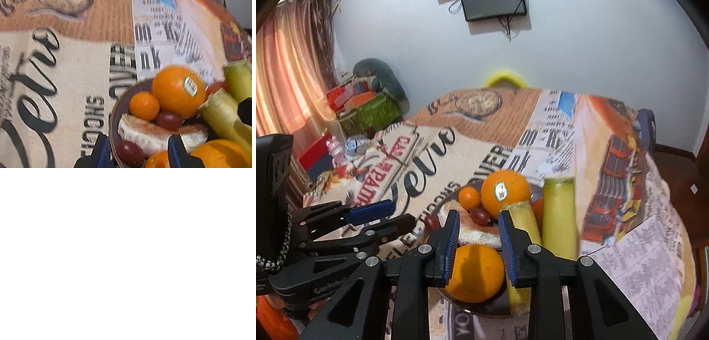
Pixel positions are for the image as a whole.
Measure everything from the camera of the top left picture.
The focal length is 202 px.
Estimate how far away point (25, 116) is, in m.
0.205
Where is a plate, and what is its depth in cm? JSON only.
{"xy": [117, 109], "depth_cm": 22.0}
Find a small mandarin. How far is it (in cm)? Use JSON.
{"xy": [144, 104], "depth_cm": 21.5}
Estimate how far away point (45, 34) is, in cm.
29.2
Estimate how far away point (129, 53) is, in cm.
33.1
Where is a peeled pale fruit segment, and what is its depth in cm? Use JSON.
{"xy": [159, 135], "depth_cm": 19.6}
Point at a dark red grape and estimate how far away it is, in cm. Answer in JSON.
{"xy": [129, 152], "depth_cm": 17.6}
